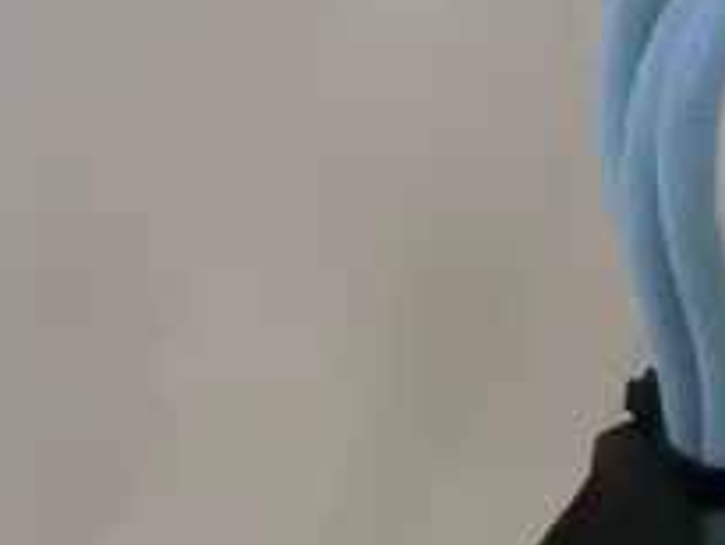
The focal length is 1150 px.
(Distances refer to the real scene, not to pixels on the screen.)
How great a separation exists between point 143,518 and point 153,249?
4.4cm

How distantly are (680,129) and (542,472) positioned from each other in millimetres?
98

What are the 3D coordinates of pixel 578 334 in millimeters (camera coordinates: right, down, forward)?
(33, 10, 174)

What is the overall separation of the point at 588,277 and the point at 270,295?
0.051m

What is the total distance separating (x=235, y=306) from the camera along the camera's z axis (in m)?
0.190

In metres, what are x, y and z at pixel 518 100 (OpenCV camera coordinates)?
(0.024, -0.026, 0.174)

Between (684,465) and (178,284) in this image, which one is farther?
(178,284)

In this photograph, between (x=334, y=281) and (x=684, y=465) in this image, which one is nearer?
(x=684, y=465)

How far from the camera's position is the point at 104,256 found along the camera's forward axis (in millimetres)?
196

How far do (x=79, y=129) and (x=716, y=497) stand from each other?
0.133 metres

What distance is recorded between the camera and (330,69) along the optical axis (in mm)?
182

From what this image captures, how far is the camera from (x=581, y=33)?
170 mm

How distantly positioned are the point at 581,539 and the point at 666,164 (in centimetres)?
3.0

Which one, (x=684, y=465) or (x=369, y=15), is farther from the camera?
(x=369, y=15)

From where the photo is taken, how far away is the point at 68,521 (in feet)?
0.660

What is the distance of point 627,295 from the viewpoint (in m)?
0.171

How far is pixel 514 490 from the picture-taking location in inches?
7.02

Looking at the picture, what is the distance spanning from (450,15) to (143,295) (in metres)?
0.066

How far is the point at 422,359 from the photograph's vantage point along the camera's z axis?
0.595 ft

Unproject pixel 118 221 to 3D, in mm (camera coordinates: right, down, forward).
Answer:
(-37, -8, 195)

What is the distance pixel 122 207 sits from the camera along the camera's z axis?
0.194 meters
